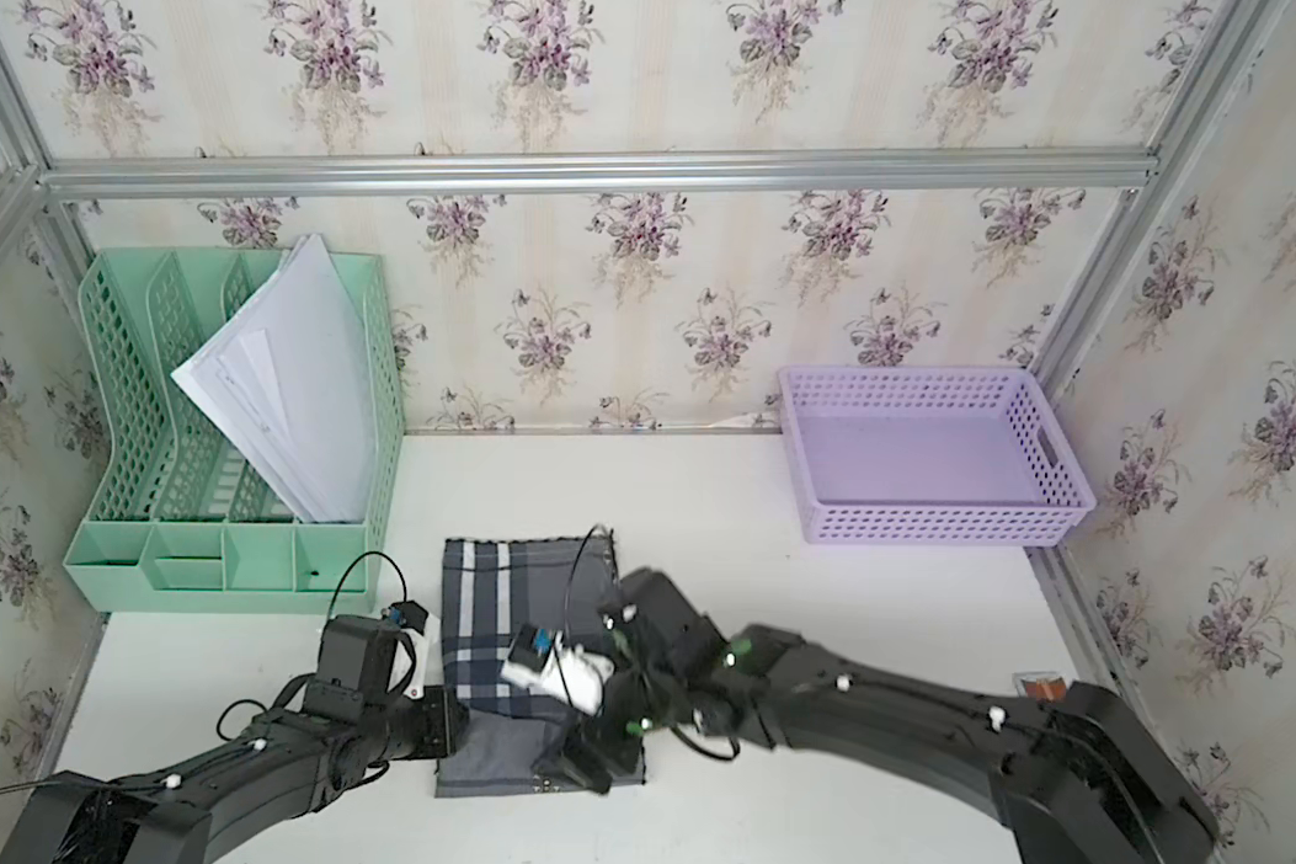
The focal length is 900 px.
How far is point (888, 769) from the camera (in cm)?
56.9
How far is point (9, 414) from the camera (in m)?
0.949
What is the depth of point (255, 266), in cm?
105.4
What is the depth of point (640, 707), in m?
0.733
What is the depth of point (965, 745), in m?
0.503
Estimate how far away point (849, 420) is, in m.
1.256
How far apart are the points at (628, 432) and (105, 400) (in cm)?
66.8
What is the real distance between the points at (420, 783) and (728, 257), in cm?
69.7
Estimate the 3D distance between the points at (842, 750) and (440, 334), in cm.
77.2
